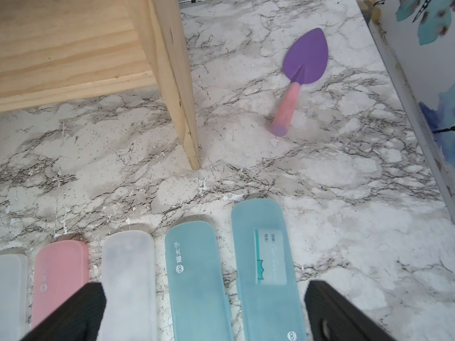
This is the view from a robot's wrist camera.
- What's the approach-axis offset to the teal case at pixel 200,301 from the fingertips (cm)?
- That'd be 13.1cm.
